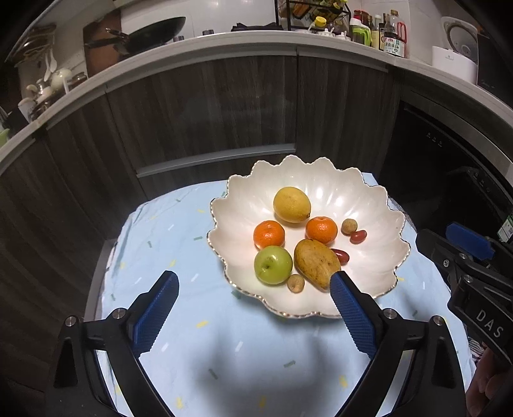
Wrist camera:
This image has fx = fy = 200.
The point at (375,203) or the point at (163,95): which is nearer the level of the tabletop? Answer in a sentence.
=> The point at (375,203) is lower.
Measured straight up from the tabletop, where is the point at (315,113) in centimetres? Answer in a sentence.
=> It's 7.6 centimetres up.
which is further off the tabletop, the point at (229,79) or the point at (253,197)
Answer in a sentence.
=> It's the point at (229,79).
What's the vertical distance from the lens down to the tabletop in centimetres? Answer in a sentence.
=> The camera is at 24.8 centimetres.
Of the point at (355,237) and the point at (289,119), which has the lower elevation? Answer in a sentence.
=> It's the point at (355,237).
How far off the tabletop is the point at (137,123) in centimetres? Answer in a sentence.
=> It's 11.4 centimetres up.
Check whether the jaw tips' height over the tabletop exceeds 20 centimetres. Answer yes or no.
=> no
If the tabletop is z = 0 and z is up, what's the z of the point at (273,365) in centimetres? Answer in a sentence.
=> Its height is 0.0 centimetres.
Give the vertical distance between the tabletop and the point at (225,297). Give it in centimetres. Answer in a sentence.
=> Its height is 0.0 centimetres.
